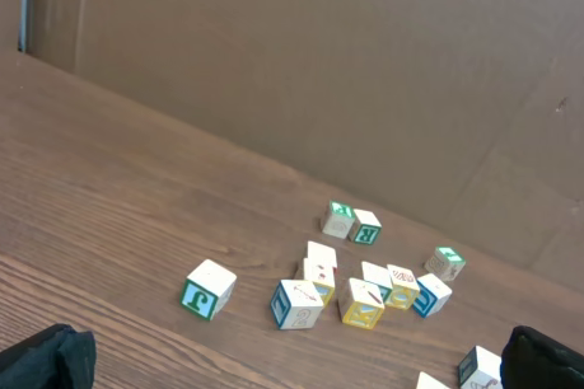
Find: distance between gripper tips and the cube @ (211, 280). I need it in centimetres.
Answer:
23 centimetres
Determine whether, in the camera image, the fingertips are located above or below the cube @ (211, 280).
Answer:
below
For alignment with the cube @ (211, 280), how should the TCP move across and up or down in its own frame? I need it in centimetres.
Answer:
left 5 centimetres / down 12 centimetres
